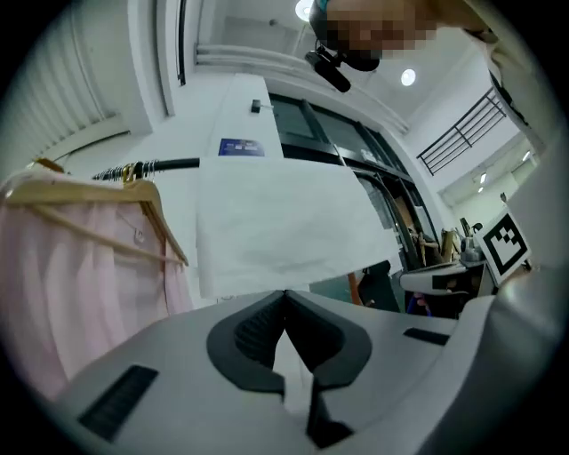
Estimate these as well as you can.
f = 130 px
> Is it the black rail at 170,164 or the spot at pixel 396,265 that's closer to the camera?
the black rail at 170,164
